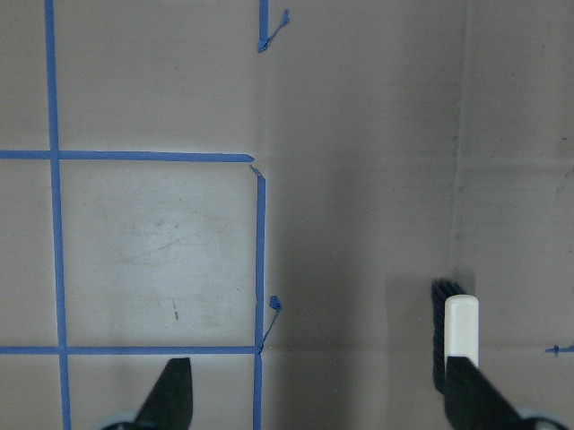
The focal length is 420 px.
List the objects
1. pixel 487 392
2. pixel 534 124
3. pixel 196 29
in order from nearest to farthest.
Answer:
1. pixel 487 392
2. pixel 196 29
3. pixel 534 124

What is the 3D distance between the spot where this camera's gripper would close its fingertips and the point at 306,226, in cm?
35.5

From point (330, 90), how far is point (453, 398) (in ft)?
1.352

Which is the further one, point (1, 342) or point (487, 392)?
point (1, 342)

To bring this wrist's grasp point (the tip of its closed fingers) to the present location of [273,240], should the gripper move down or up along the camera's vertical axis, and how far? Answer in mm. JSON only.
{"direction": "up", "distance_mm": 28}

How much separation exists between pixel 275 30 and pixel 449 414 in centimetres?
44.8

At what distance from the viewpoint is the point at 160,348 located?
521 millimetres

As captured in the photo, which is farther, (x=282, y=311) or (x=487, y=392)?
(x=282, y=311)

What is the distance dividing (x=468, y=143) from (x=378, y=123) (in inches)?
4.54

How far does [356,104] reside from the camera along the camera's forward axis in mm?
497

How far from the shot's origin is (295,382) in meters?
0.535

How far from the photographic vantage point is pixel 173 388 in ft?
0.400

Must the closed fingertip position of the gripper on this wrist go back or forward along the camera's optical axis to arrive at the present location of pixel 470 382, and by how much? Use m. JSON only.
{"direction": "back", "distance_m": 0.033}

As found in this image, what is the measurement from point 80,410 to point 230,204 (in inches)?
12.85

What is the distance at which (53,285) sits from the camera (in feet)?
1.657

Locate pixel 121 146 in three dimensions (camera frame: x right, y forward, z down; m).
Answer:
(-0.198, 0.490, -0.083)

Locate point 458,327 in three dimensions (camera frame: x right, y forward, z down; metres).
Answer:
(0.194, 0.475, 0.127)

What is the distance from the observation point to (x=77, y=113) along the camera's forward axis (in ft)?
1.584

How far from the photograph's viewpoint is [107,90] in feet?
1.579

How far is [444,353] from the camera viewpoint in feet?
1.710

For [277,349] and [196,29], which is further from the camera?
[277,349]

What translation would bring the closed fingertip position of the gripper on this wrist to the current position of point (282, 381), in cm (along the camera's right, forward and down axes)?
(-2.1, 37.3, 15.4)

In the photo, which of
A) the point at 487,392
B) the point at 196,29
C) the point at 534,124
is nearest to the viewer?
the point at 487,392

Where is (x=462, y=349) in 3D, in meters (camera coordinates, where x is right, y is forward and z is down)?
(0.199, 0.478, 0.153)

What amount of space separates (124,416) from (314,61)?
0.501 metres

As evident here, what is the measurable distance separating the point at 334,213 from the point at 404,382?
0.791ft

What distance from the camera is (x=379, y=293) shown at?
0.526 m
